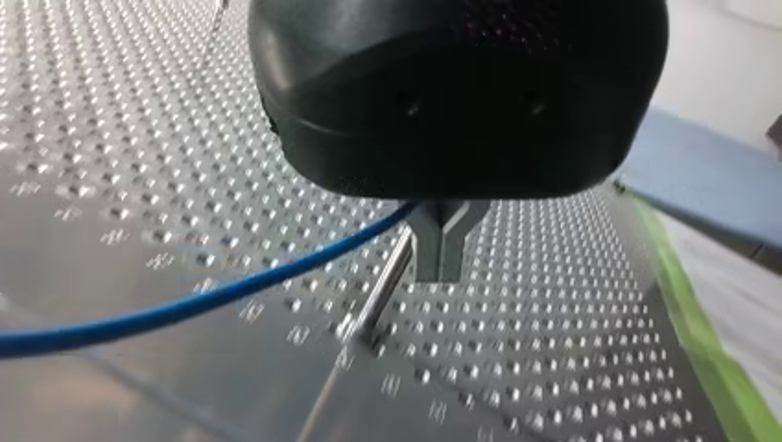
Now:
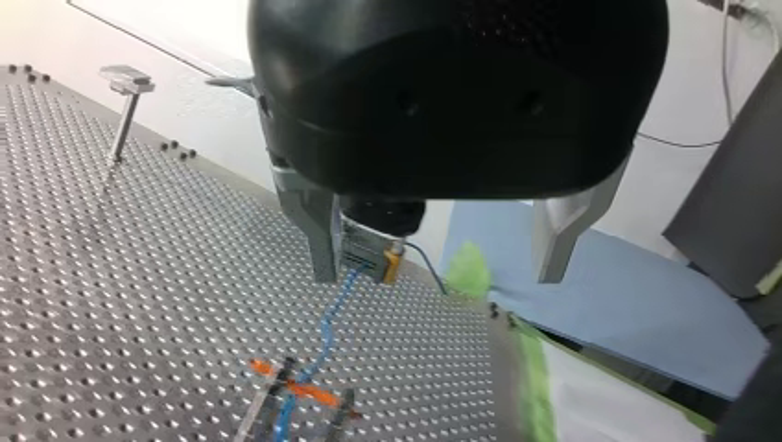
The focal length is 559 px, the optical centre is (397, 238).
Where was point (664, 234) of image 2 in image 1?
[769, 134]
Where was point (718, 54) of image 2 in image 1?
out of view
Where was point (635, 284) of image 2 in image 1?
[743, 173]
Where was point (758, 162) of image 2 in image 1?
out of view
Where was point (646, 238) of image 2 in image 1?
[747, 141]
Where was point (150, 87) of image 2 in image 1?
out of view
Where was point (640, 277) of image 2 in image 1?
[748, 168]
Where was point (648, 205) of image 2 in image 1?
[751, 104]
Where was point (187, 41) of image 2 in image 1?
out of view
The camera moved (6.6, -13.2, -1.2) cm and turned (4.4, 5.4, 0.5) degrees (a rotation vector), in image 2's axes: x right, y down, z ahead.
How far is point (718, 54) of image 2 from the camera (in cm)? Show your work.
Match in image 1: out of view, so can't triangulate
Estimated depth ~ 131.6 cm
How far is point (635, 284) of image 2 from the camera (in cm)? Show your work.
Match in image 1: (743, 173)
Lens distortion: small
With the camera's turn undone = (743, 173) rotated by (-4.4, -5.4, -0.5) degrees = (672, 216)
Shift in y = 216 - 284 = -68 px
Pixels from centre = 216 - 238 = -22 px
Depth = (focal length * move down - pixels from centre * move ahead) / shift = (559 * (-13.2) - (-22) * (-1.2)) / (-68) = (-7378.8 - 26.4) / (-68) = -7405.2 / (-68) = 108.9 cm
